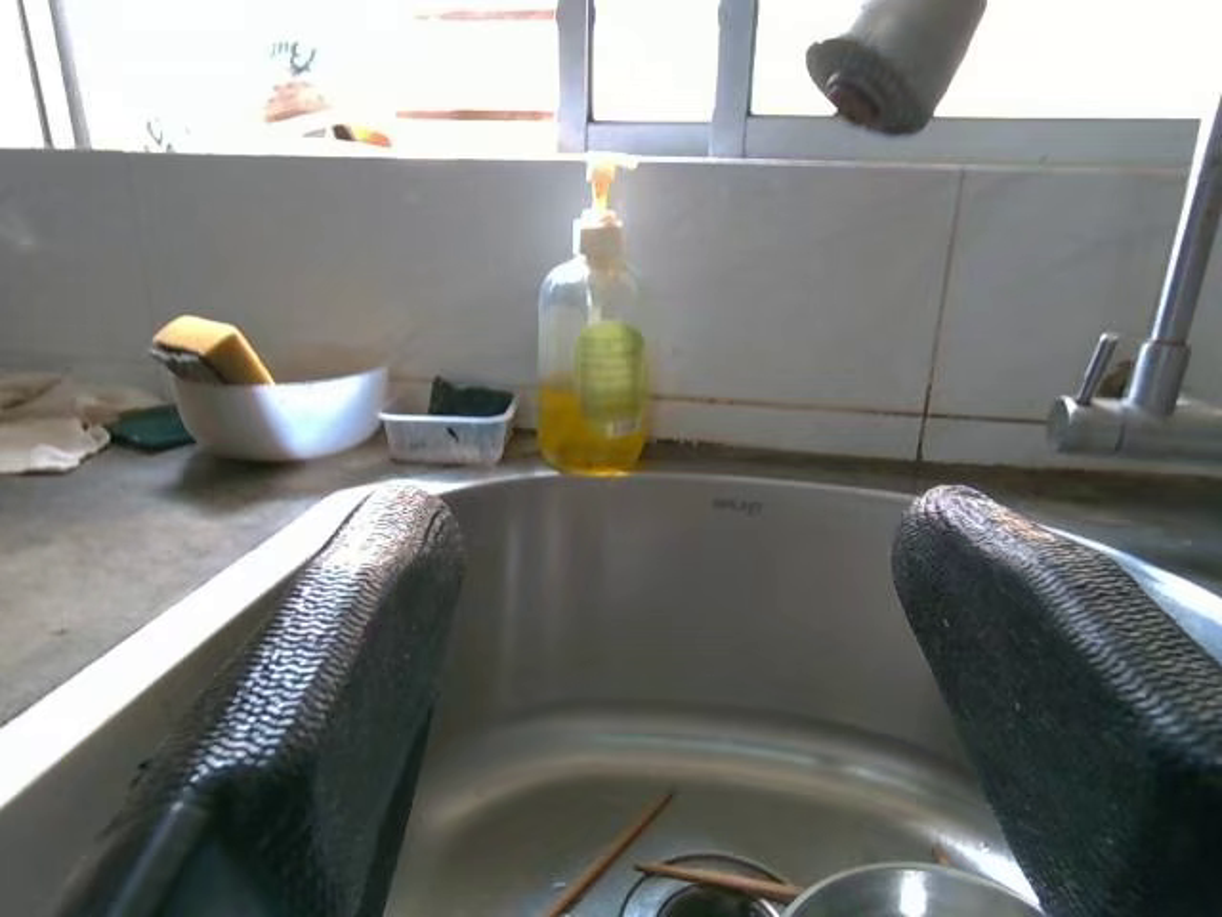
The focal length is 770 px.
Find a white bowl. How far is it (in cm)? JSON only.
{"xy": [287, 421], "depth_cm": 46.6}
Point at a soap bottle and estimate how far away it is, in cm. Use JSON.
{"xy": [592, 344], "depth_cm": 47.0}
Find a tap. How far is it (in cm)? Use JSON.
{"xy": [1152, 421], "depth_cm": 38.6}
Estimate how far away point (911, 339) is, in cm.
50.7
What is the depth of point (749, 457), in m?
0.527
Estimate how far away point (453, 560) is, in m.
0.097
